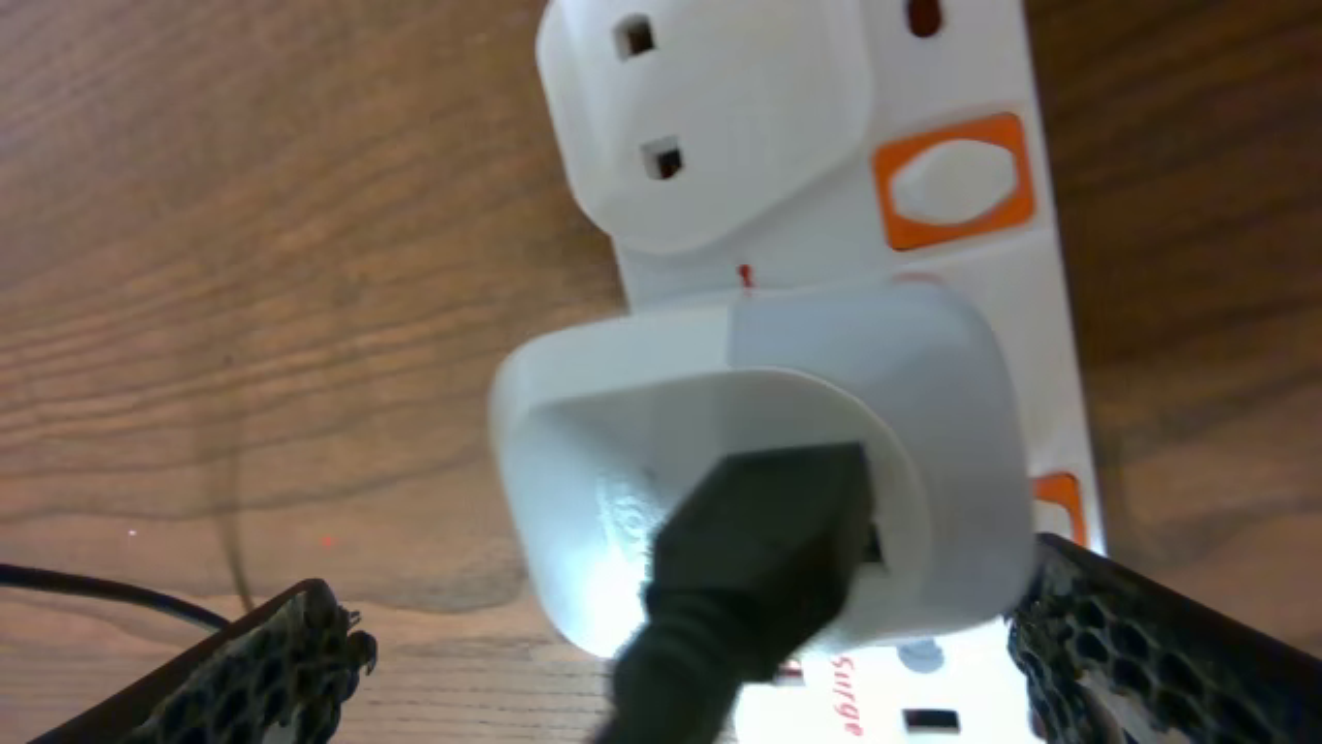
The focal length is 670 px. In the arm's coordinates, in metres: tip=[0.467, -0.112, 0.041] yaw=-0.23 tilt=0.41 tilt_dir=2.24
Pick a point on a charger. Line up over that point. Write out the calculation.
Charger: pixel (759, 546)
Where the gripper would land: (653, 615)
Offset right in the image: about 0.020 m
Offset up in the image: about 0.028 m
Image right, in the arm's axes = (cos(yaw), sin(yaw)) = (cos(-0.23), sin(-0.23)) = (0.974, -0.228)
Image up, in the arm's axes = (-sin(yaw), cos(yaw)) = (0.228, 0.974)
Move = offset right * image right + offset up * image up = 0.020 * (0.974, -0.228) + 0.028 * (0.228, 0.974) = (0.026, 0.023) m
New position = tip + move = (0.467, -0.112) + (0.026, 0.023) = (0.493, -0.089) m
Length of the move = sqrt(0.026^2 + 0.023^2) = 0.035 m
Lined up to begin with (within 0.02 m)? 0.035 >= 0.02, so no
